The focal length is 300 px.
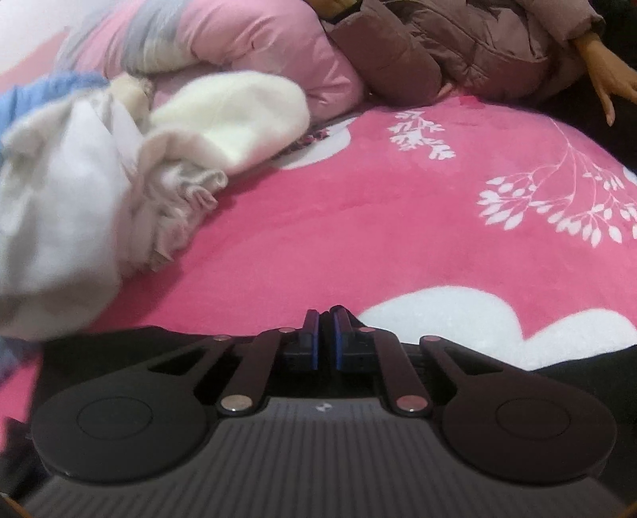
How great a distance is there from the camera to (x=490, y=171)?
0.224m

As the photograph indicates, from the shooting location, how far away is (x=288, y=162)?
0.321 m

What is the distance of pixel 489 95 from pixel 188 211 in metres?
0.440

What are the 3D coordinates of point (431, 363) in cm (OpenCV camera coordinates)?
(2.9, 2.9, 7.5)

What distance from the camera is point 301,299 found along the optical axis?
17.4 centimetres

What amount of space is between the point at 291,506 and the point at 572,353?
0.141 m

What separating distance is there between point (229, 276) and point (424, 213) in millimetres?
147

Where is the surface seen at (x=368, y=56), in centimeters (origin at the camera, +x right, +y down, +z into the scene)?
(5.7, -26.1, 32.3)

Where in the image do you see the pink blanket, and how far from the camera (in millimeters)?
[358, 223], 213 millimeters

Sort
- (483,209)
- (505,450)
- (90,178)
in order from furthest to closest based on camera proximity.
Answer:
(483,209)
(90,178)
(505,450)

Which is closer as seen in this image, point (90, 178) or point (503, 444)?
point (503, 444)

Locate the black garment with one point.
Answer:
(120, 351)

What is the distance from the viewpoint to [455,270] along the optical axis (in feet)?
0.522

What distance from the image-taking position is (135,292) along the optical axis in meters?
0.228

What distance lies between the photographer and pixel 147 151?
184 mm

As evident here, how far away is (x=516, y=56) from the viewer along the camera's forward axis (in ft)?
0.922

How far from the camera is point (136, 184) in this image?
0.179 meters

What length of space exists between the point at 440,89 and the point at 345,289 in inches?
14.47

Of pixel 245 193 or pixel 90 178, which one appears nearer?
pixel 90 178
